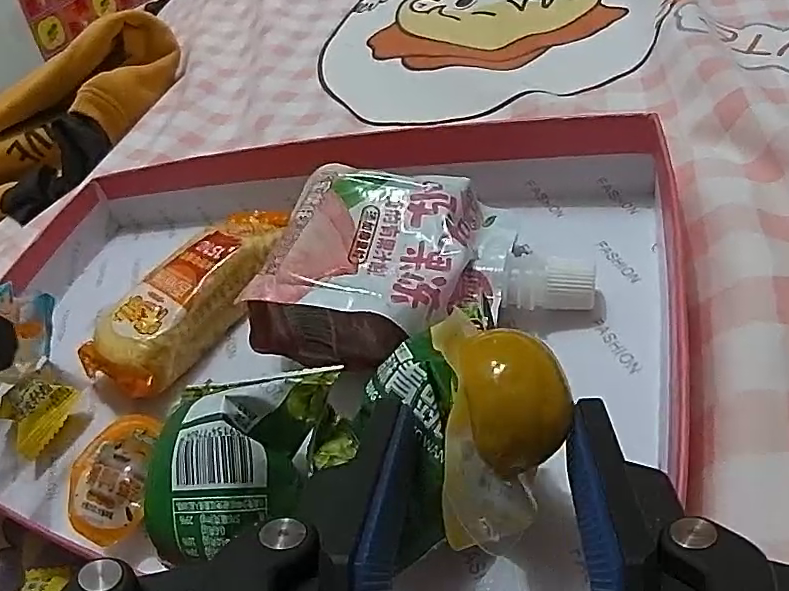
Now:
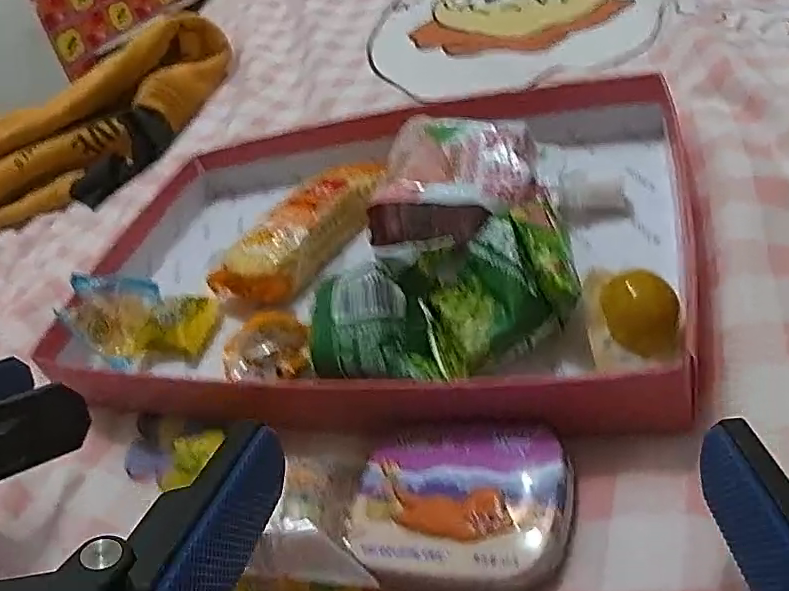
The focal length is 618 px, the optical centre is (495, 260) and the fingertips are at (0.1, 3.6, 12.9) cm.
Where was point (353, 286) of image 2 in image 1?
[197, 439]
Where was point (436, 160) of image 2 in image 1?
[339, 236]
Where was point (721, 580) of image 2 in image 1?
out of view
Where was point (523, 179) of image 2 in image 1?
[454, 268]
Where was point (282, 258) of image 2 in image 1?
[152, 343]
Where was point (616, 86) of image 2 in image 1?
[596, 127]
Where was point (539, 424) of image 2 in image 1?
out of view
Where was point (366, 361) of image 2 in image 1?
[210, 546]
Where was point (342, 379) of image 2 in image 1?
[180, 562]
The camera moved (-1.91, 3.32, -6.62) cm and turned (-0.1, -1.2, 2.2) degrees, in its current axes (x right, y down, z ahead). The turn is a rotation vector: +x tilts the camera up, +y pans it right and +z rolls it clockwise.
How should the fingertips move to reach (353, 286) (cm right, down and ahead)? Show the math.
Same point in image 1: (197, 439)
Lens distortion: too large to triangulate
Estimated depth ≈ 18.9 cm
Right of the camera = (x - centre x) * depth / focal length = (353 - 495) * 18.9 / 618 = -4.3 cm
Down from the camera = (y - centre y) * depth / focal length = (286 - 260) * 18.9 / 618 = 0.8 cm
From the fingertips = (right, down, depth) - fingertips = (-4.3, 0.8, 18.9) - (0.1, 3.6, 12.9) = (-4.4, -2.8, 6.0) cm
Between the fingers? no
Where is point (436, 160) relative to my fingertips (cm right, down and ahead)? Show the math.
Same point in image 1: (339, 236)
Lens distortion: small
Corrected for the turn = (339, 236) rotated by (0.1, 1.2, -2.2) degrees = (352, 241)
Shift in x = 352 - 436 = -84 px
Pixels from centre = 352 - 495 = -143 px
Depth = (focal length * move right - pixels from centre * move ahead) / shift = (618 * (-1.91) - (-143) * (-6.62)) / (-84) = (-1180.38 - 946.66) / (-84) = -2127.04 / (-84) = 25.3 cm
Right of the camera = (x - centre x) * depth / focal length = (436 - 495) * 25.3 / 618 = -2.4 cm
Down from the camera = (y - centre y) * depth / focal length = (160 - 260) * 25.3 / 618 = -4.1 cm
From the fingertips = (right, down, depth) - fingertips = (-2.4, -4.1, 25.3) - (0.1, 3.6, 12.9) = (-2.5, -7.7, 12.4) cm
Between the fingers? no
